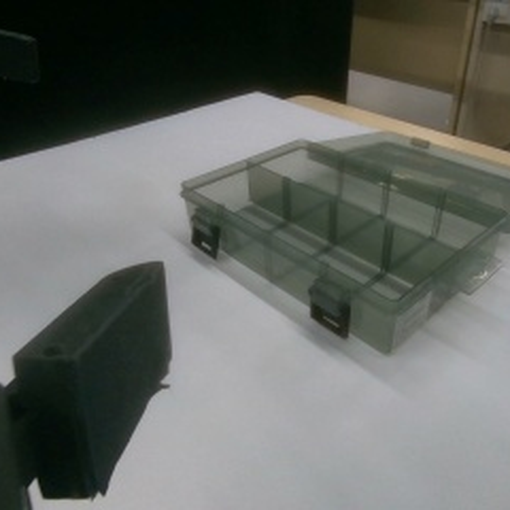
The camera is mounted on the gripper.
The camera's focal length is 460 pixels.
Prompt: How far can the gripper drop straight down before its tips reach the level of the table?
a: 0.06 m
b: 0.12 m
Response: b

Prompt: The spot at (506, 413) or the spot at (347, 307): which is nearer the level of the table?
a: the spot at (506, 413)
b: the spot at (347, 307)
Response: a

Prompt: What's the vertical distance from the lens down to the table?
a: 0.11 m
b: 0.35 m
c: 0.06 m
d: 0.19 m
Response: d

